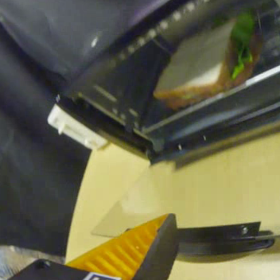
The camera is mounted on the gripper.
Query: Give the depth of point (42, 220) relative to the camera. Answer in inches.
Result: around 38.1in
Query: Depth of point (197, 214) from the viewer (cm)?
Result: around 28.8cm
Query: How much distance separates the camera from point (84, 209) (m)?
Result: around 0.566m
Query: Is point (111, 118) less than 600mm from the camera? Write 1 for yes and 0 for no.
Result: 1
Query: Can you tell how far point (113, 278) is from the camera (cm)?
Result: around 8.3cm
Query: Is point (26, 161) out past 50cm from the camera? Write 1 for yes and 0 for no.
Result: 1
